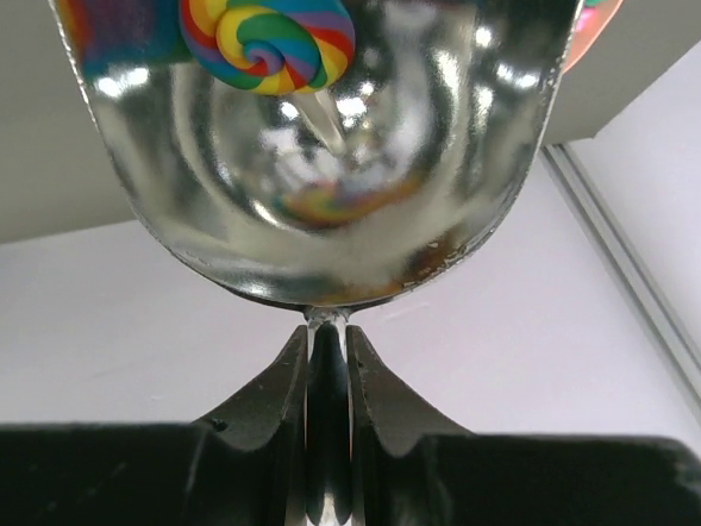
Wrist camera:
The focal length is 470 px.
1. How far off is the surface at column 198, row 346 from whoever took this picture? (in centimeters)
Maybe 42.0cm.
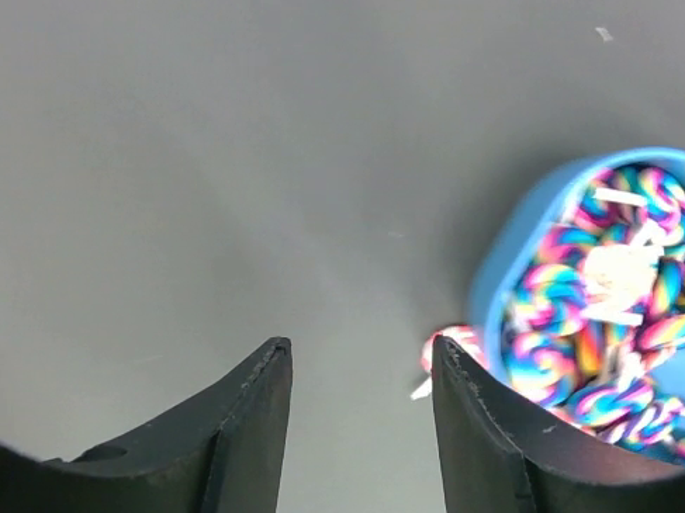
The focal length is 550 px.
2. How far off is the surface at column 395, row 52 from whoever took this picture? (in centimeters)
Maybe 20.5cm.
